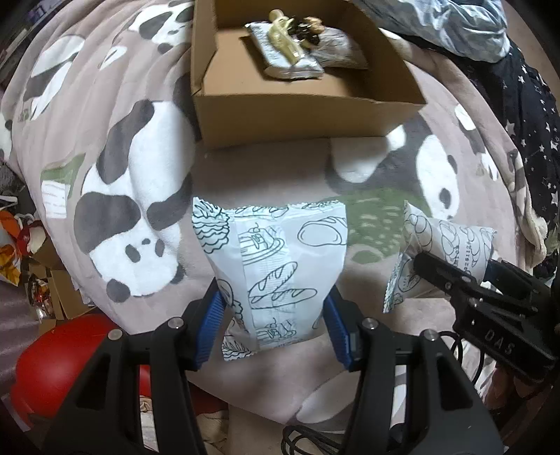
[request] Estimate how far from the lens the spot at (115,307) is.
[reply] Roughly 0.192 m.
[request] Does the camera see the spot at (396,120) from a shorter distance than the spot at (218,105)? Reply YES or NO.
[reply] NO
[request] distance camera the spot at (282,389)
[reply] It's roughly 0.209 m from the lens.
